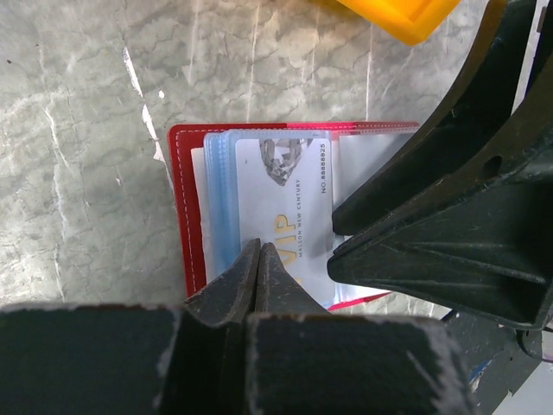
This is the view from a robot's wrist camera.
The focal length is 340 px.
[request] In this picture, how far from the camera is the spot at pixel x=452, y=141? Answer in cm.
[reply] 14.5cm.
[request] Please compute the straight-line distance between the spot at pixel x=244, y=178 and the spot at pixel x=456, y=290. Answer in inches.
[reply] 3.8in.
